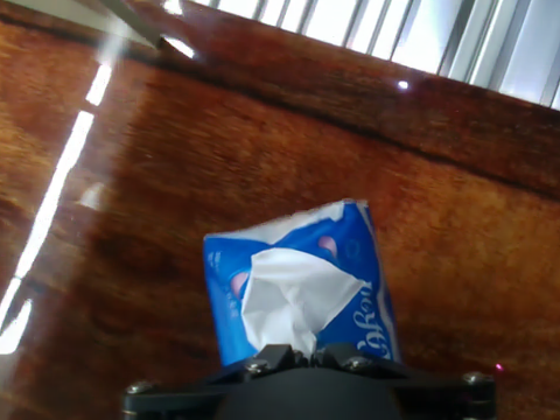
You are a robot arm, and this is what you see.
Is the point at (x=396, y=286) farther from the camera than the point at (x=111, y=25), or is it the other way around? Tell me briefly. The point at (x=111, y=25).
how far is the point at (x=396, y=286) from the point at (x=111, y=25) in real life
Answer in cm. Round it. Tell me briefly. It's about 32 cm.
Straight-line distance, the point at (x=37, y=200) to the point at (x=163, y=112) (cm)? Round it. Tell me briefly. Looks like 13 cm.
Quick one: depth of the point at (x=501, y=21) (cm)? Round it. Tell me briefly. 39 cm or so.
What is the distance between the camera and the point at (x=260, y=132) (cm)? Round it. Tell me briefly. It's about 42 cm away.
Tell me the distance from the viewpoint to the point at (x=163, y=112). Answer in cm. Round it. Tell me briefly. Roughly 44 cm.
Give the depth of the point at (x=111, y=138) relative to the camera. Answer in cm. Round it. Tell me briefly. 45 cm or so.
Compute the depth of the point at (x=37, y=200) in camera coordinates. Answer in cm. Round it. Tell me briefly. Maybe 46 cm.
